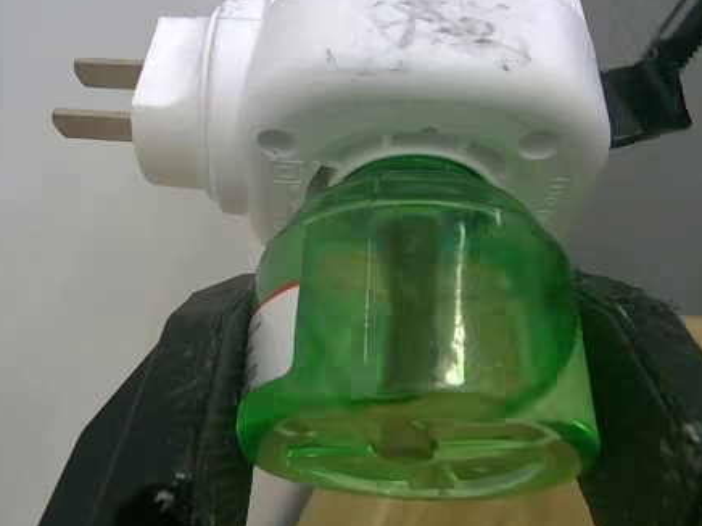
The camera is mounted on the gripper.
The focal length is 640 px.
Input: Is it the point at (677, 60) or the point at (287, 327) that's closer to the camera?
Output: the point at (287, 327)
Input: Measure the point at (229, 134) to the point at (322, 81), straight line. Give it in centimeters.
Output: 1.8 cm
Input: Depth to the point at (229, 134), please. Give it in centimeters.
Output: 8.8 cm
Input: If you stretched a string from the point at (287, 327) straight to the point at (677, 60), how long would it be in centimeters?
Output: 17.4 cm
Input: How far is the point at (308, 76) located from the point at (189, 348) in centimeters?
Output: 3.6 cm
